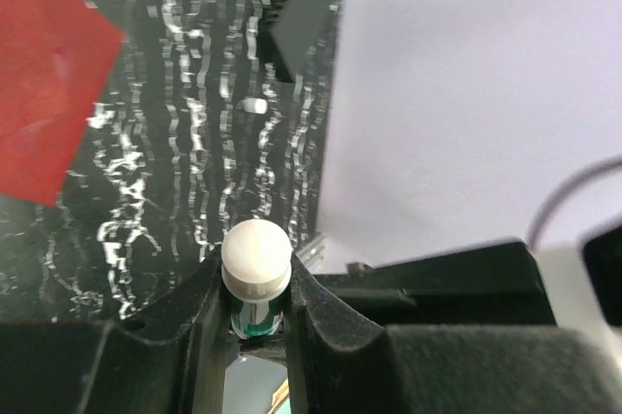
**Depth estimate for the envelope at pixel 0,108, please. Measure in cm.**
26.3

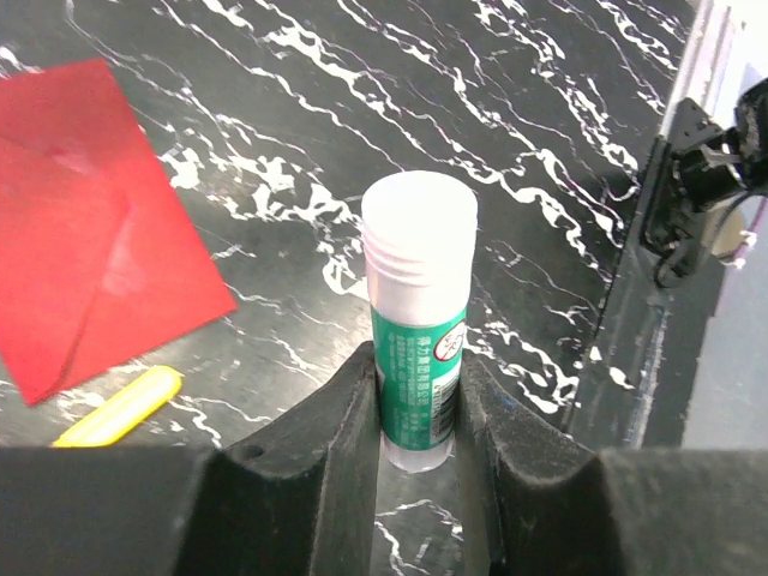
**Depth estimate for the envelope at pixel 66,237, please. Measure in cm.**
26.9

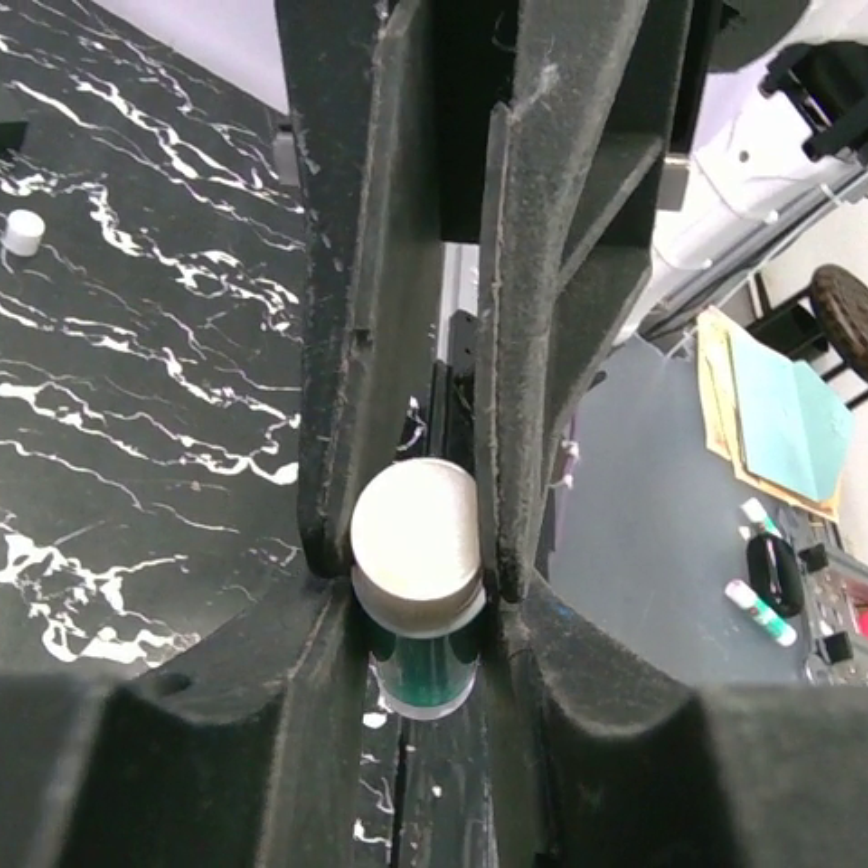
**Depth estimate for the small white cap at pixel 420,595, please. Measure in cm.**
9.4

